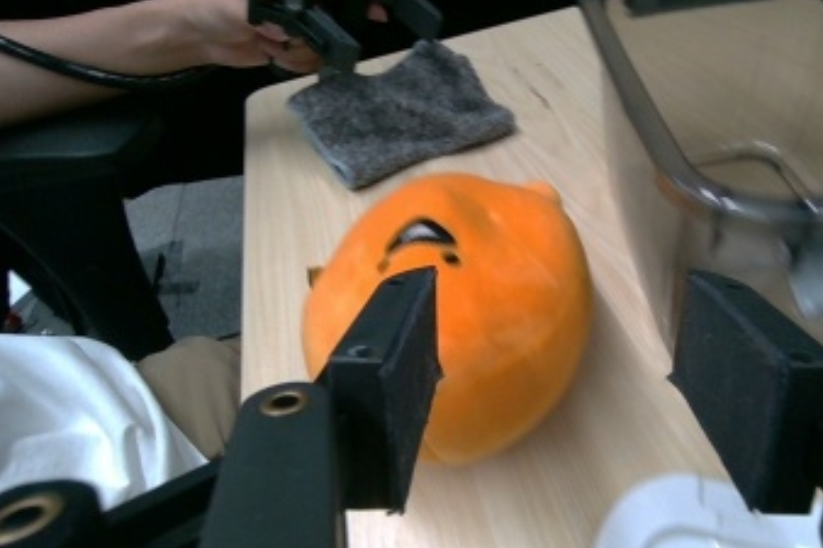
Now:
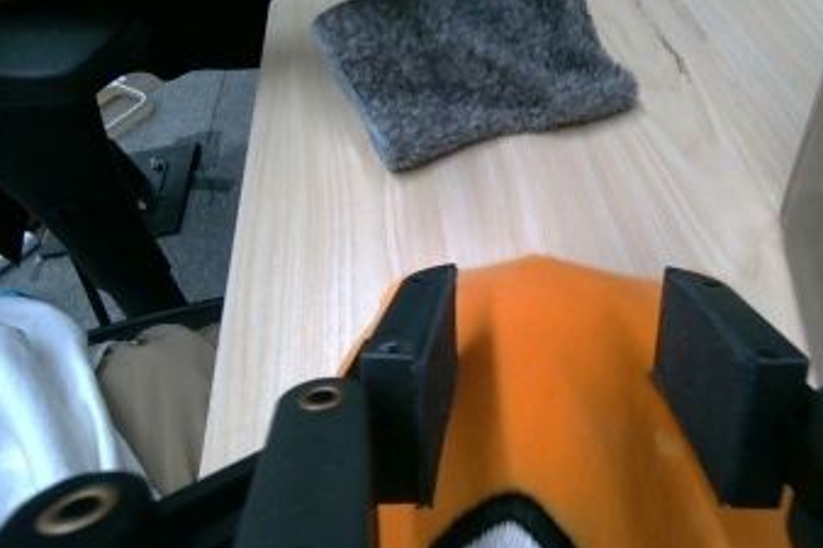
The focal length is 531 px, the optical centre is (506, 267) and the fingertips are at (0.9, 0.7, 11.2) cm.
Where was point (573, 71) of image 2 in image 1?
[469, 112]
